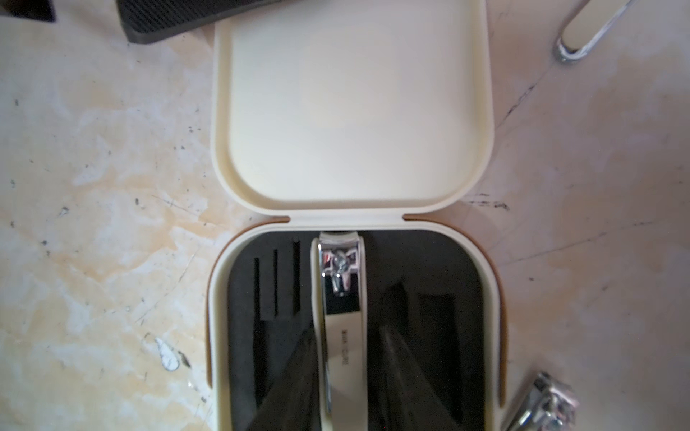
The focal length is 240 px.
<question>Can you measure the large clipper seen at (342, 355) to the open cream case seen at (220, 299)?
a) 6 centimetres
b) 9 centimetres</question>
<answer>a</answer>
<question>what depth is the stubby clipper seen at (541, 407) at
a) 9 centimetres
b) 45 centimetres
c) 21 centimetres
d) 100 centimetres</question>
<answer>a</answer>
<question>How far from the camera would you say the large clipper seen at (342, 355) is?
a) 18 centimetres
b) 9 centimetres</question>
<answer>b</answer>
